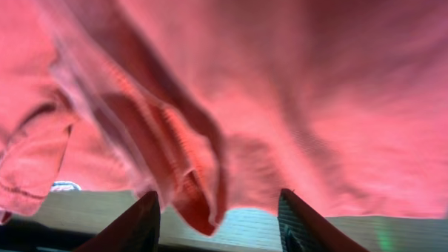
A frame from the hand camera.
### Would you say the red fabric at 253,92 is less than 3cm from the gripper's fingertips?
no

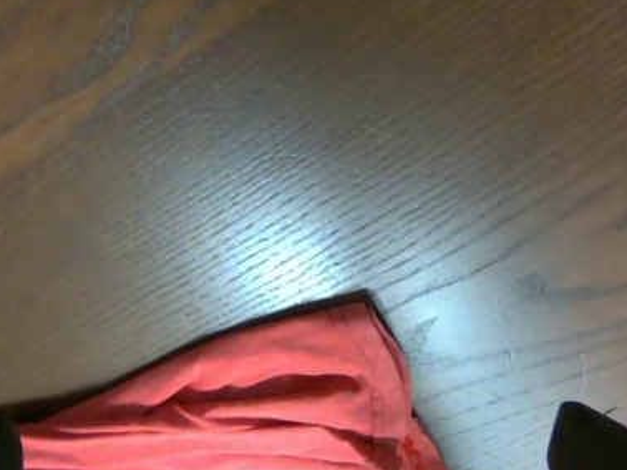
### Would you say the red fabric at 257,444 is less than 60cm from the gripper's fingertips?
yes

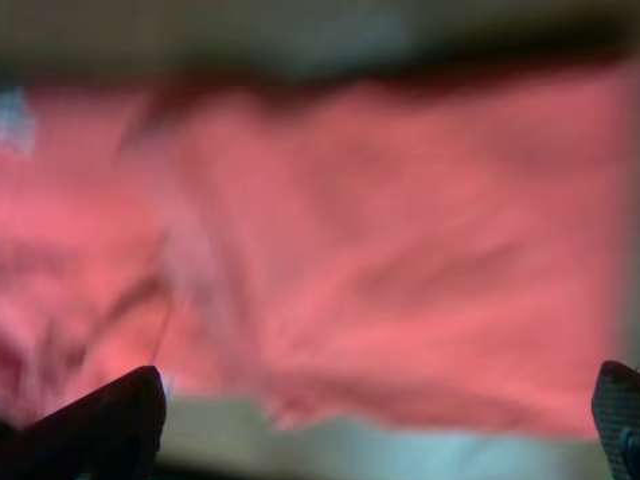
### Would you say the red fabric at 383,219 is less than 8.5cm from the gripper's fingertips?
no

